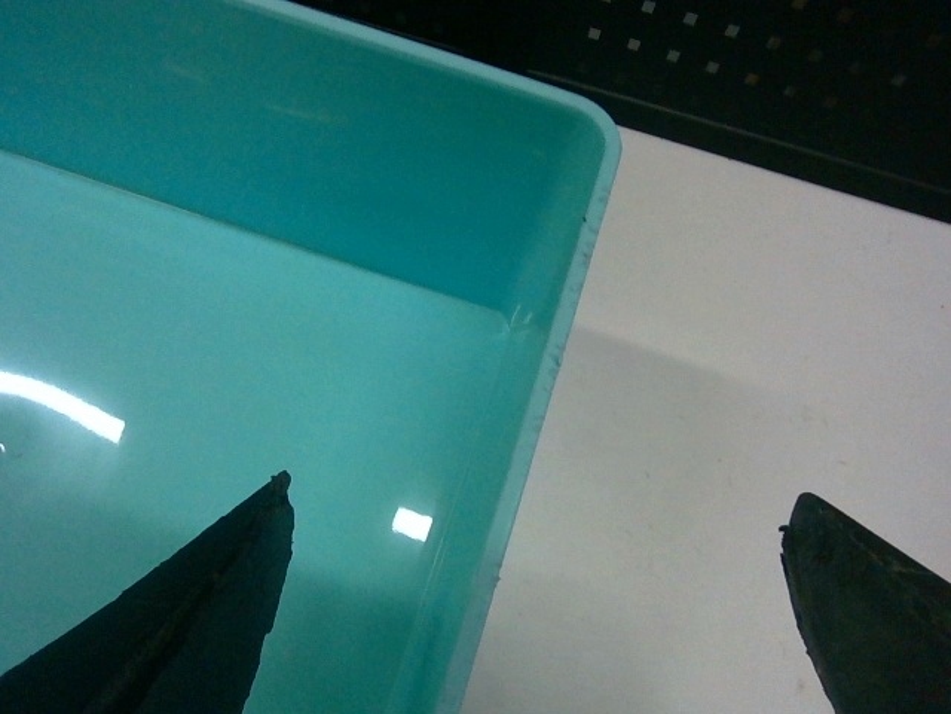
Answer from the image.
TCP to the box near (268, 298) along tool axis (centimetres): 13
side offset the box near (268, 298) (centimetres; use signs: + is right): -9
